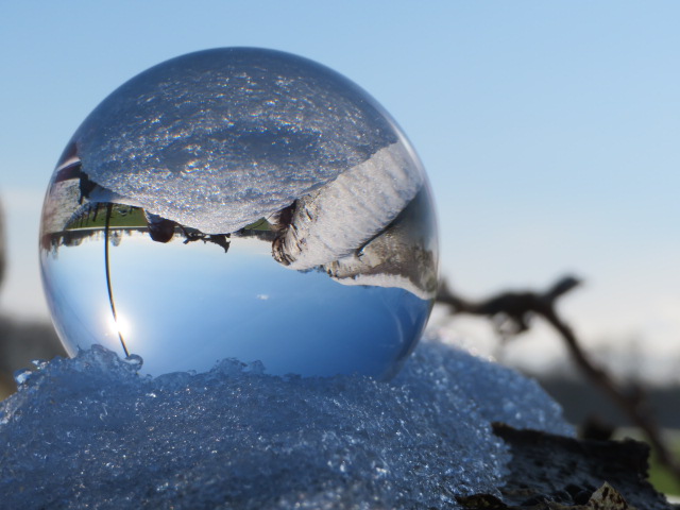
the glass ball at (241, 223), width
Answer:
Roughly 7.9cm.
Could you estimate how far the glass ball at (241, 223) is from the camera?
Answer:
Roughly 20.5cm.
